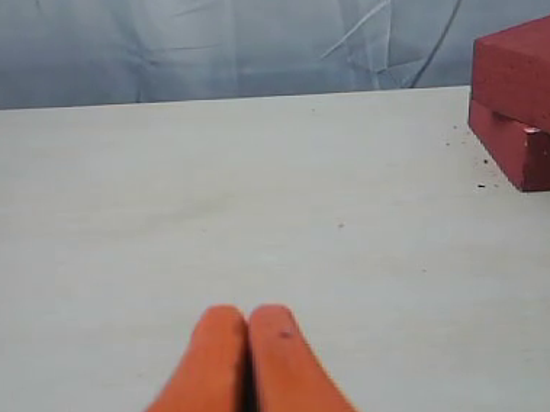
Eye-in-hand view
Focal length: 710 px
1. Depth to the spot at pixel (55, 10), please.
68.0 centimetres.
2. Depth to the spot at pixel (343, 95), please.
68.7 centimetres.
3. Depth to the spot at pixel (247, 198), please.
53.0 centimetres.
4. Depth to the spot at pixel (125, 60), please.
70.7 centimetres.
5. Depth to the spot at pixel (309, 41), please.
70.5 centimetres.
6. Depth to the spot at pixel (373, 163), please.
56.9 centimetres.
